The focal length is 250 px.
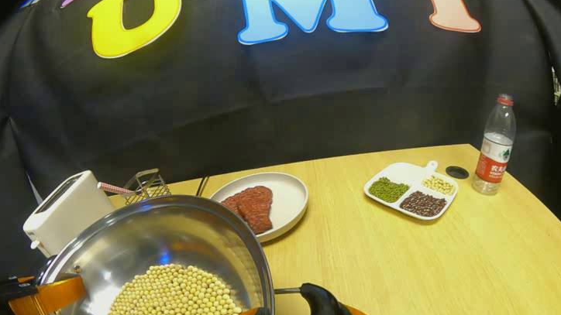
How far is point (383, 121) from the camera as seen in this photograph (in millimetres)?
596

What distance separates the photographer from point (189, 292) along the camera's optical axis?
18.6 centimetres

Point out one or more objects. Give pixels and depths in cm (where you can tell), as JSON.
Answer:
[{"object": "pot", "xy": [149, 245], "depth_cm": 23.1}, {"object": "wooden table", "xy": [459, 284], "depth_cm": 21.8}, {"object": "water bottle", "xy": [494, 145]}]

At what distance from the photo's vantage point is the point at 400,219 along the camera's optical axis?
36.7cm

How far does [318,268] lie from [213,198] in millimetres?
271

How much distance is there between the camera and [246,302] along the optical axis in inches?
6.43

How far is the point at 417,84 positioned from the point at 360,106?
0.17 metres

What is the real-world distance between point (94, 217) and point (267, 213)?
0.40 m

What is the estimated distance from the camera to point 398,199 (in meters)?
0.40

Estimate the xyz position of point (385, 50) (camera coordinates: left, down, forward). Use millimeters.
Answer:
(-240, -308, 517)

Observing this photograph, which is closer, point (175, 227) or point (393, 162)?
point (175, 227)

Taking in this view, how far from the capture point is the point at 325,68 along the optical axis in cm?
54.8

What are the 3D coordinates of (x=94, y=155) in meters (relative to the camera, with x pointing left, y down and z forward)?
(0.604, -0.044, 0.647)

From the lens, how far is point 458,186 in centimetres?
41.2

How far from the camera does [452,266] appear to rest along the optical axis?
0.815 ft

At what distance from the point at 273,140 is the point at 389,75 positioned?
0.35m

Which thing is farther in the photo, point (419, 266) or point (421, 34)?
point (421, 34)

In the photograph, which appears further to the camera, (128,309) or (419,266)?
(419,266)
